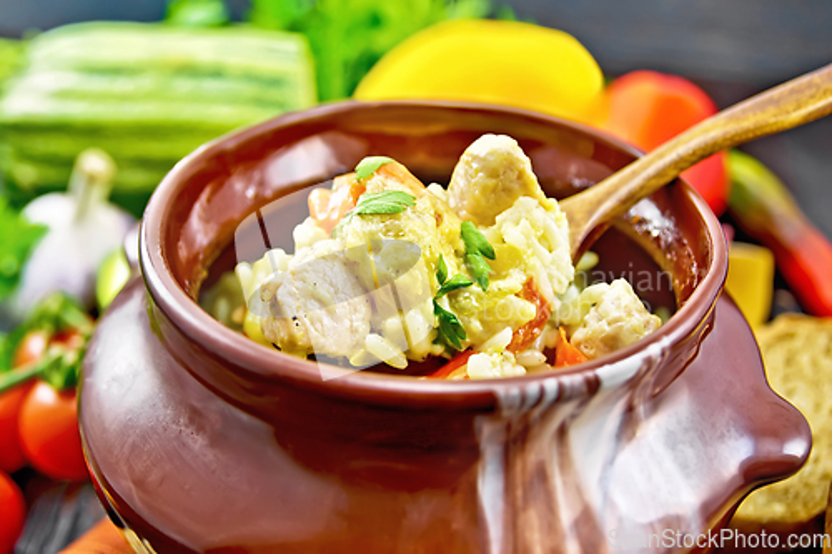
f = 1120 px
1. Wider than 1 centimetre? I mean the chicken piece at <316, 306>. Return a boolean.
True
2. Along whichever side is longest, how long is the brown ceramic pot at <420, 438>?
13.9 centimetres.
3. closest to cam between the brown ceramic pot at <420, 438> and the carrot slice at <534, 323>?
The brown ceramic pot.
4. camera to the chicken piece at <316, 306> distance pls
23.0 centimetres.
